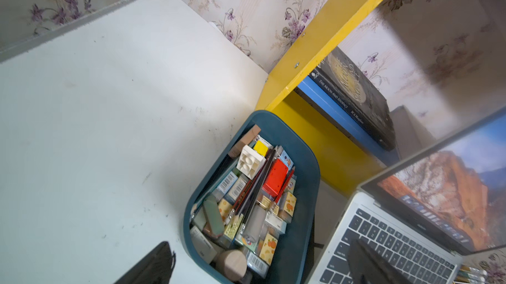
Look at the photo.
claw tip to the laptop lid @ (457, 191) distance: 0.263 metres
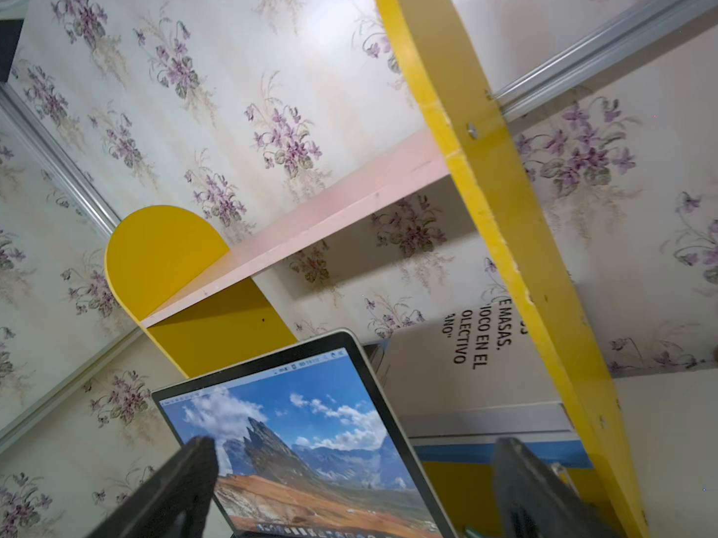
claw tip to the laptop lid @ (322, 485) distance: 0.238 metres
